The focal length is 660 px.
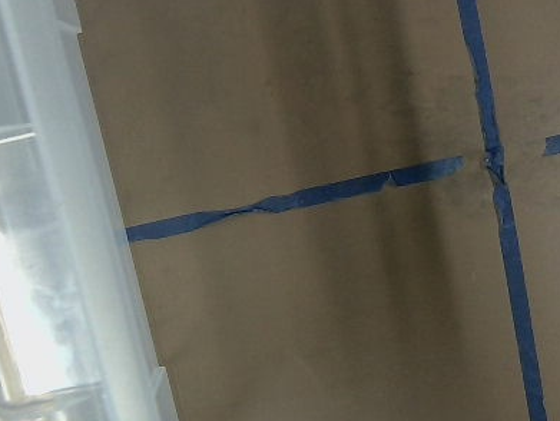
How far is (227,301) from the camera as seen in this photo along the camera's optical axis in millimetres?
381

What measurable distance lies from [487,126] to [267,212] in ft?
0.430

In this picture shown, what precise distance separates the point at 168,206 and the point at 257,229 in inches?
2.02

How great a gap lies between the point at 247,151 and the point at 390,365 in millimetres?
149

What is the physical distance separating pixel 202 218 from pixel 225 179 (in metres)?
0.026

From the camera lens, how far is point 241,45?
358 millimetres

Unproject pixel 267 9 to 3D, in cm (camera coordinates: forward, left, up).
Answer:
(35.4, 0.7, 10.8)

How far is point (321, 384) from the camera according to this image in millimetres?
388

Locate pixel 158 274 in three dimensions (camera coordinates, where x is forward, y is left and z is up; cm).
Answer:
(37.9, 6.9, -3.6)

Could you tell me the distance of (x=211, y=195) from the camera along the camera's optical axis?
1.218 ft

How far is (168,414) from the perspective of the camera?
1.262 ft

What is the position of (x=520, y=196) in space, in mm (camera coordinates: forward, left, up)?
(367, -135, 8)

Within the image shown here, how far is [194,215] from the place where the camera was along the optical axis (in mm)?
373

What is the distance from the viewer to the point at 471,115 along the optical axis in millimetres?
360

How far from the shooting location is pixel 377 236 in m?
0.373

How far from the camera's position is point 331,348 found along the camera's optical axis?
38.4cm

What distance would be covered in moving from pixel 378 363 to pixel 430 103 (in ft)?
0.497

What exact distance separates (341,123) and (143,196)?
11.7 centimetres
